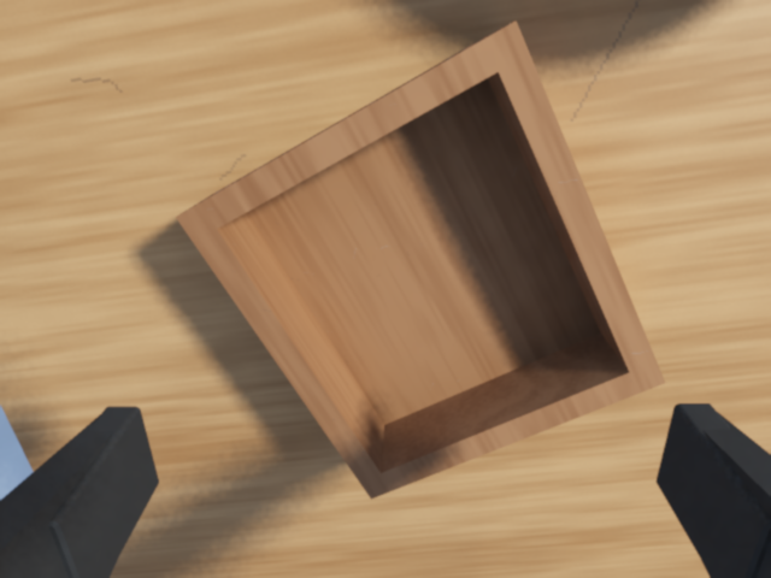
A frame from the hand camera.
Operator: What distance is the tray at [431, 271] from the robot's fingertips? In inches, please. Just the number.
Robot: 2.6
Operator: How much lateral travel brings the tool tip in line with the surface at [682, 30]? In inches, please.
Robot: right by 2.7
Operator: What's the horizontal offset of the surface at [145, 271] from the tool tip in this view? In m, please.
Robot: left by 0.079
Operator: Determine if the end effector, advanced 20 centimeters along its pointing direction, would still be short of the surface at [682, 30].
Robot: No.
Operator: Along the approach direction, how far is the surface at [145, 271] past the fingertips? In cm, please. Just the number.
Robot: 7.1
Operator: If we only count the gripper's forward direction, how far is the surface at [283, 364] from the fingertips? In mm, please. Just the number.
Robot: 43
